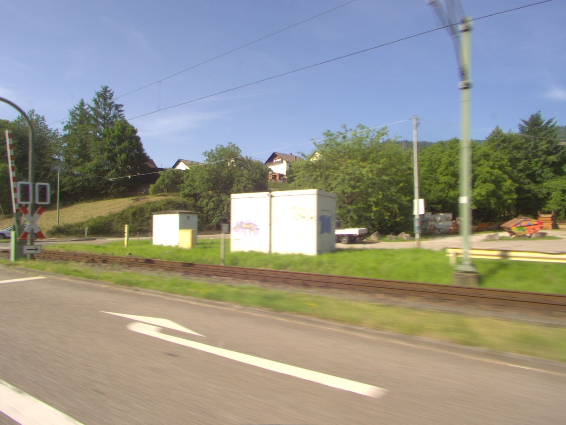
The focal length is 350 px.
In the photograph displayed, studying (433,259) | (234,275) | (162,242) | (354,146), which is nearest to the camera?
(234,275)

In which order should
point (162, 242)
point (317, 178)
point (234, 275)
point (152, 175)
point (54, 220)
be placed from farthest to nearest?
1. point (152, 175)
2. point (54, 220)
3. point (317, 178)
4. point (162, 242)
5. point (234, 275)

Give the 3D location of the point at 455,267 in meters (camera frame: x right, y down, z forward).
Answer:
(5.78, 1.76, 11.82)

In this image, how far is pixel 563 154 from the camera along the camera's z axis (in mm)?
61954

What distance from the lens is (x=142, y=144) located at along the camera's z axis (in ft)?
212

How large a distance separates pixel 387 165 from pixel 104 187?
54.4 meters

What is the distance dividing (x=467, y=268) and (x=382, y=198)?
27651mm

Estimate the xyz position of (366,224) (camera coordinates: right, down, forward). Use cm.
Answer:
(908, 131, 3824)

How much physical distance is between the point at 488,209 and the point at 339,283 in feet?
180

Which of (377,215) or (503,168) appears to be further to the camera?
(503,168)

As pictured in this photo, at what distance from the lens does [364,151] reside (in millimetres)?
38049

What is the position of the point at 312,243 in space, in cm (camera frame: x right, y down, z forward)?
(136, 140, 1616)

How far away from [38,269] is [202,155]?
5073 cm

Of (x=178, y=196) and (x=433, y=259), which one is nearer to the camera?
(x=433, y=259)

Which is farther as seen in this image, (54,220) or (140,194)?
(140,194)

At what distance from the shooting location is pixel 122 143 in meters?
62.5

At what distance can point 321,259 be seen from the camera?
14.6 m

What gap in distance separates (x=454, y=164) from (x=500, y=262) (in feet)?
152

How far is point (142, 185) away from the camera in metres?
67.5

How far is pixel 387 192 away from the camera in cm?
3620

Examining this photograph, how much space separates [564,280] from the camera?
10124 millimetres

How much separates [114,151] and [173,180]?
1237cm

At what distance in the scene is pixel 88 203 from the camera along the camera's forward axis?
188 ft
